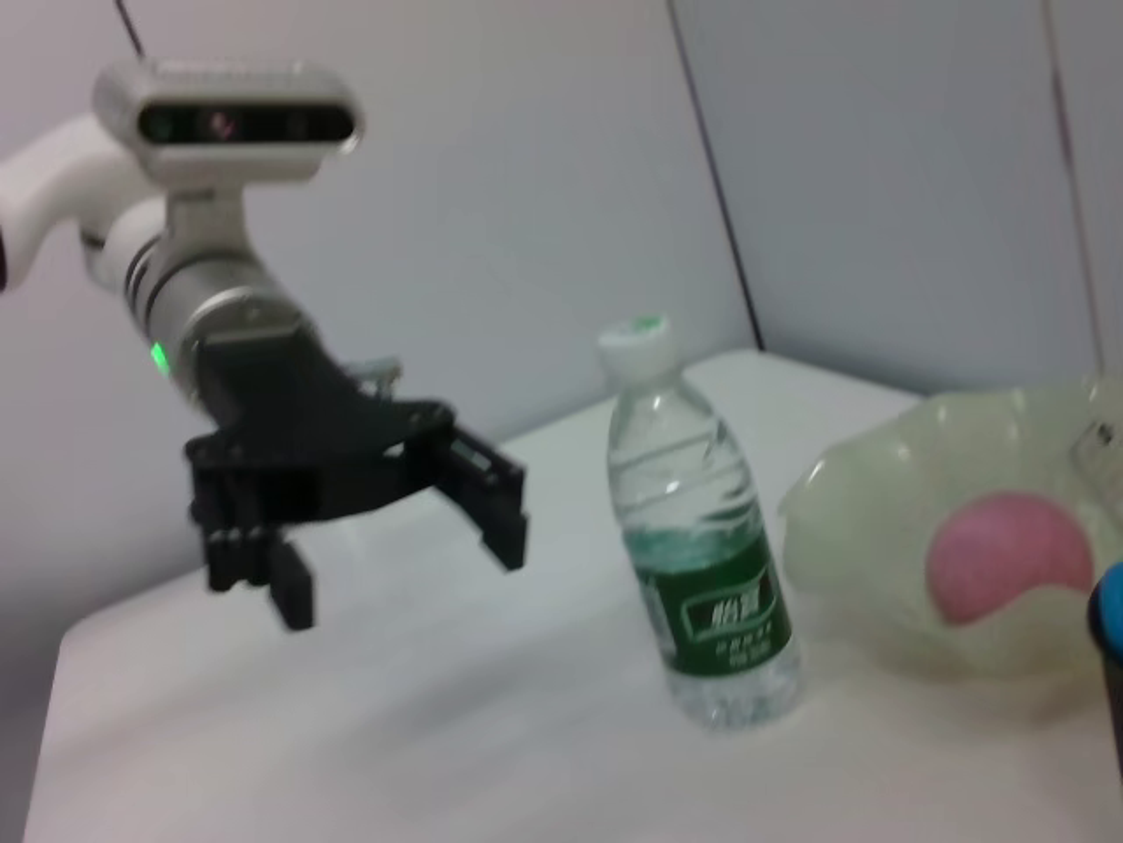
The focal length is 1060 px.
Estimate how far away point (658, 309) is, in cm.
94.6
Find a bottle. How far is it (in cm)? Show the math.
Pixel: (679, 482)
Edge pixels: (634, 322), (749, 724)
Size in pixels = √((749 − 634)² + (724 − 322)²) = 418 px
True size ≈ 18.2 cm
Depth = focal length × true size ÷ size in pixels = 1060 × 18.2 ÷ 418 = 46.2 cm
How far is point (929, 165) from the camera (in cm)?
65.8
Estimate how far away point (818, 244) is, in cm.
82.2
